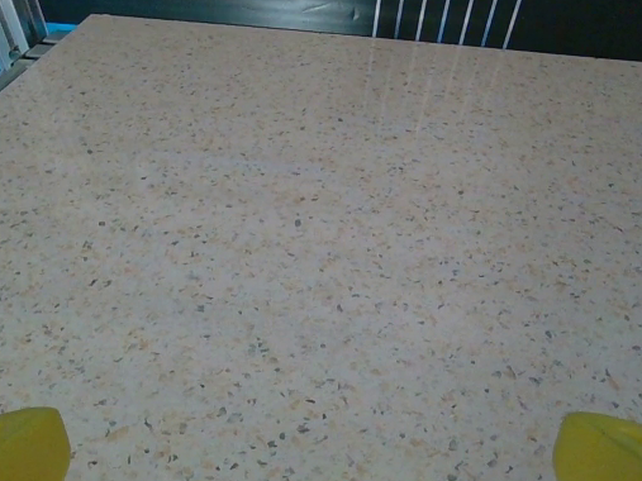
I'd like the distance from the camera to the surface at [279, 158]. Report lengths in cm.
29.5

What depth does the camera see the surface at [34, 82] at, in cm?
34.7

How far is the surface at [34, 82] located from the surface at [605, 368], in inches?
15.4

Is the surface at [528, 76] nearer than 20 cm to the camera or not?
No

